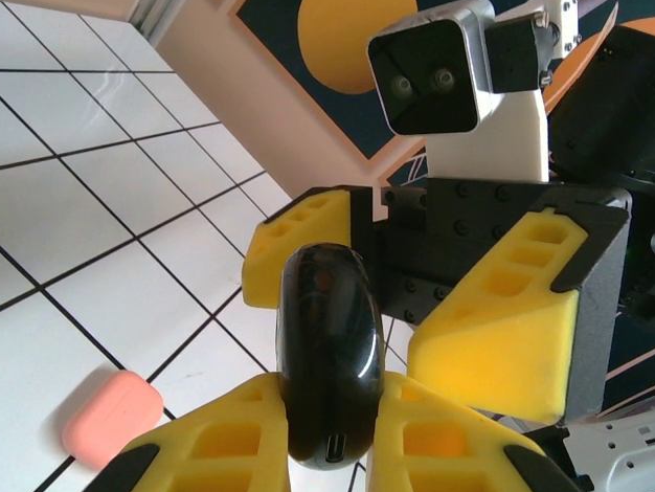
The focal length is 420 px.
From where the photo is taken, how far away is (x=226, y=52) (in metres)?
0.664

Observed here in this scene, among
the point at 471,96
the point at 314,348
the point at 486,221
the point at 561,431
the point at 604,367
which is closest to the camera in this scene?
the point at 314,348

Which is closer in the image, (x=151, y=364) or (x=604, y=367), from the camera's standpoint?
(x=604, y=367)

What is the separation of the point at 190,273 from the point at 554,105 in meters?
0.518

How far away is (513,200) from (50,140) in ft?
1.301

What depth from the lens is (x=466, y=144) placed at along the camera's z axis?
6.21 inches

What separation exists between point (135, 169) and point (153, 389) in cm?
24.6

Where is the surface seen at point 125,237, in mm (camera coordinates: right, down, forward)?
(-181, -8, 366)

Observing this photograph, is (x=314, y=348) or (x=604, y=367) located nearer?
(x=314, y=348)

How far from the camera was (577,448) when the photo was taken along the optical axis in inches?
15.00

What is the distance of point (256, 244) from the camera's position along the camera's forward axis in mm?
162

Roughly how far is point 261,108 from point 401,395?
66.3cm

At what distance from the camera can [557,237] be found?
0.381 ft

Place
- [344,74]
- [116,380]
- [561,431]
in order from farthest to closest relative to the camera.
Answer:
[344,74] > [561,431] > [116,380]

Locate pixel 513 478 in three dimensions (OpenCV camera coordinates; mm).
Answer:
(25, 31, 55)

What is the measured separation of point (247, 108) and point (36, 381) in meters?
0.536

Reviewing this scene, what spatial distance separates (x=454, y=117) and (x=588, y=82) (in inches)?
3.93

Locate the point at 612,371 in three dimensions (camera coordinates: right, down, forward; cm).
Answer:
(46.6, 20.4, 67.2)

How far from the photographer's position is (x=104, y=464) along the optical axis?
24.0 cm

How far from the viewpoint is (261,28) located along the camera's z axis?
25.07 inches

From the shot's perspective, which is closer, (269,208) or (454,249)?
(454,249)

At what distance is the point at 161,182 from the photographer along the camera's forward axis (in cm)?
44.6

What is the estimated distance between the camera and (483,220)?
16.0 cm
